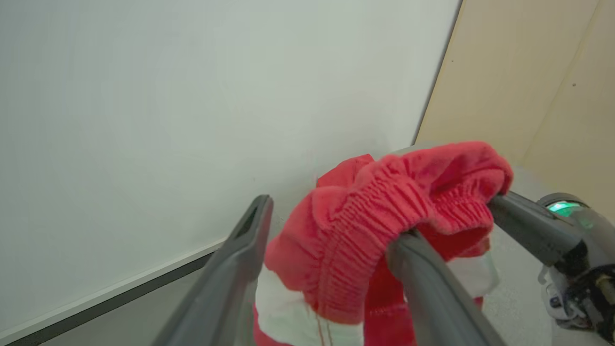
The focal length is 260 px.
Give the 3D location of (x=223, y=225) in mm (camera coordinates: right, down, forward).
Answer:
(-248, 155, 774)

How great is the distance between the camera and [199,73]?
1.853ft

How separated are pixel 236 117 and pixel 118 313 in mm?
563

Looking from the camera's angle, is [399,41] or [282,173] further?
[399,41]

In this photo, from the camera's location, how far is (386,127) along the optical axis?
1.287 meters

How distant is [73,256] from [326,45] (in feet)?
2.671

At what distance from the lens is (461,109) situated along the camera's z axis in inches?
54.03

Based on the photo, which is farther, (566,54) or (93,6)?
(566,54)

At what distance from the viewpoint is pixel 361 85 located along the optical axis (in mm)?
997

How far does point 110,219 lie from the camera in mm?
542

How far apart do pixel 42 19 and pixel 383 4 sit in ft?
3.005

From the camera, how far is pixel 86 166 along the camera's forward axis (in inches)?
18.82

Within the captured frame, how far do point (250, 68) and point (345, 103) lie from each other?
16.86 inches

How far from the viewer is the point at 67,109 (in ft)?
1.411

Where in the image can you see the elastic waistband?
(370, 218)

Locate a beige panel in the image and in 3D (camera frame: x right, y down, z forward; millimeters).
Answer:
[553, 84], at (1096, -398, 1083)

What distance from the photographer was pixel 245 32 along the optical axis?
1.973ft

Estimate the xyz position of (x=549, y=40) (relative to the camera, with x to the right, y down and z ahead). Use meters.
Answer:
(1.055, -0.584, 1.060)
